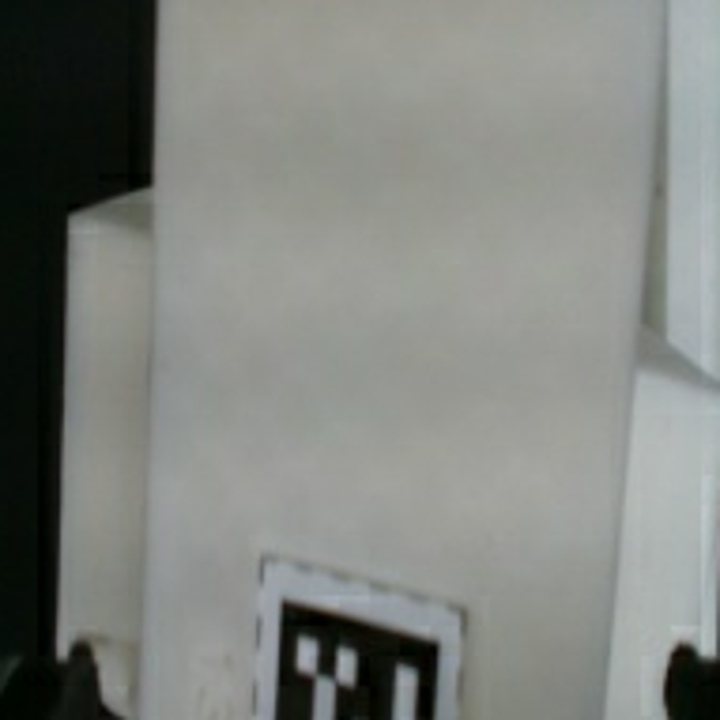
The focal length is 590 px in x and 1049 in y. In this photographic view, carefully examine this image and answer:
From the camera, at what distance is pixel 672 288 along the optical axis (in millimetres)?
212

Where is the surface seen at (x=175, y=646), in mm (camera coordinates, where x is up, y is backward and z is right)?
(-21, -75, -24)

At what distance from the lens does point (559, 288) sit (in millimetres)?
67

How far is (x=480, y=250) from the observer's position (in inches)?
2.69

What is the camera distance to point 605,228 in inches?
2.62

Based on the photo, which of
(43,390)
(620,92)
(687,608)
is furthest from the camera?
(43,390)

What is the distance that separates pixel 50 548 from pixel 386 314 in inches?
9.36

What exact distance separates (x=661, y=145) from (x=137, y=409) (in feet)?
0.607

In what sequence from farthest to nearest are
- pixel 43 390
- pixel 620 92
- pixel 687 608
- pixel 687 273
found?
1. pixel 43 390
2. pixel 687 273
3. pixel 687 608
4. pixel 620 92

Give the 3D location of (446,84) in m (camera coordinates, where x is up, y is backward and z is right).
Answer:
(0.017, -0.068, 0.010)

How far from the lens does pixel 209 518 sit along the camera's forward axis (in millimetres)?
74

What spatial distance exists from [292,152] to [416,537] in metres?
0.029

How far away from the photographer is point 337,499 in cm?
7.2

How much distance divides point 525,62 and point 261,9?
3.0 cm

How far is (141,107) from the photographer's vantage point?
235mm

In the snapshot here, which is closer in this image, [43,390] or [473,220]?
[473,220]

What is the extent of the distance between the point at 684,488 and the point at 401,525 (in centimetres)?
7.0

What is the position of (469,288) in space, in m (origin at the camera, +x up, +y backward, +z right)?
(0.005, -0.069, 0.013)

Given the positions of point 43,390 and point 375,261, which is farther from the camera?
point 43,390

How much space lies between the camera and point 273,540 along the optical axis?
0.073 metres

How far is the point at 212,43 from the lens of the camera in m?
0.070

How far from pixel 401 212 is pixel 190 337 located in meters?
0.027

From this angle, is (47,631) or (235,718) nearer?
(235,718)
